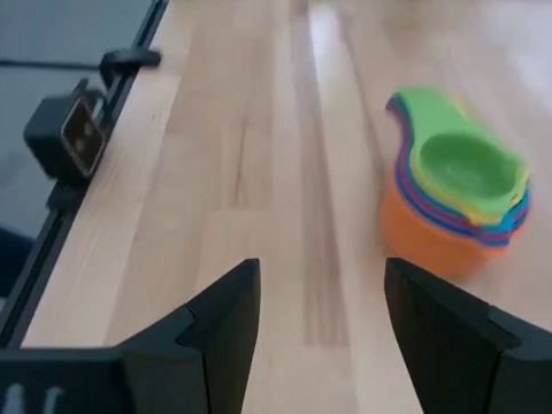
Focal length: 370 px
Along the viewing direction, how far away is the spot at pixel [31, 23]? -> Estimated at 226.1cm.
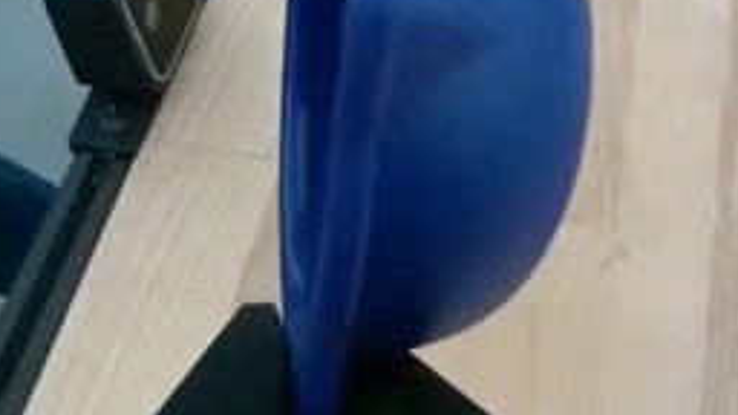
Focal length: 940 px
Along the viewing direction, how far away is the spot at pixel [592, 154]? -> Estimated at 27.9cm.
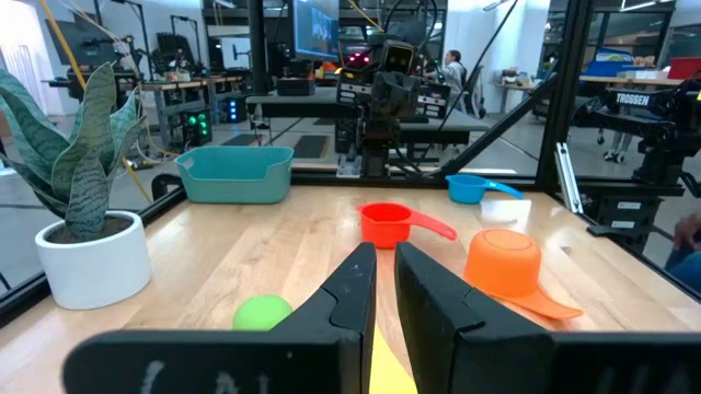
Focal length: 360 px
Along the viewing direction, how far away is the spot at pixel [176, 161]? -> Estimated at 63.0cm.
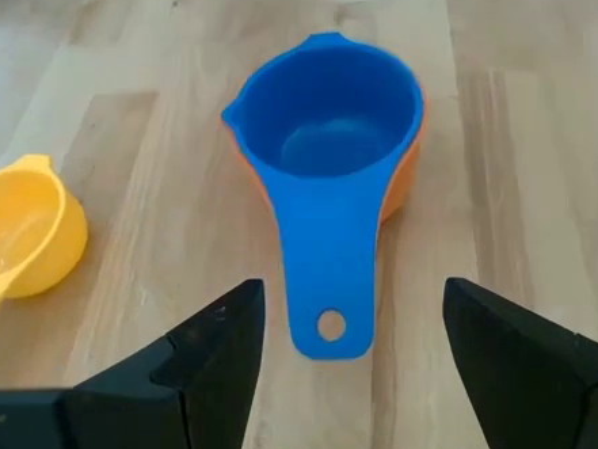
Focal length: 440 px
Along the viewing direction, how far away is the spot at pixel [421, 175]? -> Estimated at 22.7cm.
